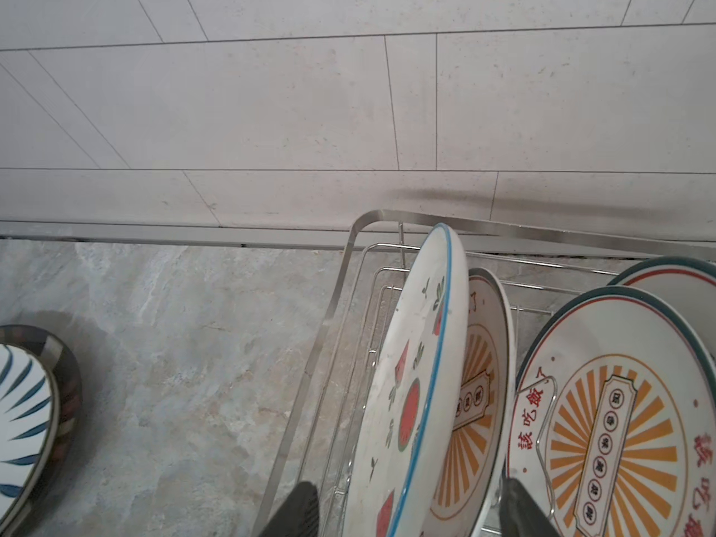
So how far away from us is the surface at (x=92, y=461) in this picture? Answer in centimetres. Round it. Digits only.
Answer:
36
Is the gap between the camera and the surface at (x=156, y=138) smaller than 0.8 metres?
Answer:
yes
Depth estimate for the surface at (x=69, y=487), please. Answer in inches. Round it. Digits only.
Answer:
14
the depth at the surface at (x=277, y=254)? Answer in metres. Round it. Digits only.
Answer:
0.44
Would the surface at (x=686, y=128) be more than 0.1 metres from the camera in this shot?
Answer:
yes
